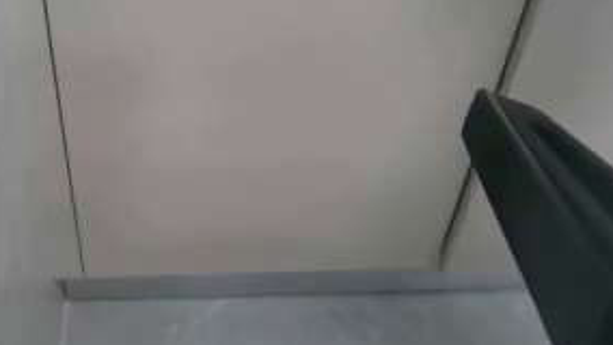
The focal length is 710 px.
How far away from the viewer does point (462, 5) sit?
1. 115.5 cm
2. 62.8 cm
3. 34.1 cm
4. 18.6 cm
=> 2.
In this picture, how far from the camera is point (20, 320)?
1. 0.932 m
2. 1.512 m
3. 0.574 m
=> 3.
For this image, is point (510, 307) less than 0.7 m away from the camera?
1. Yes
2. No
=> 2.
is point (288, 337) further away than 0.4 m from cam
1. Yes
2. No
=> 1.
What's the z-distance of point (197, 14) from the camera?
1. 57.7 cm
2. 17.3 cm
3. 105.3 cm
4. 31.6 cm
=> 1.
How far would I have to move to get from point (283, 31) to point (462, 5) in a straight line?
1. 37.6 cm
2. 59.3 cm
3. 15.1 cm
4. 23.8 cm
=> 3.
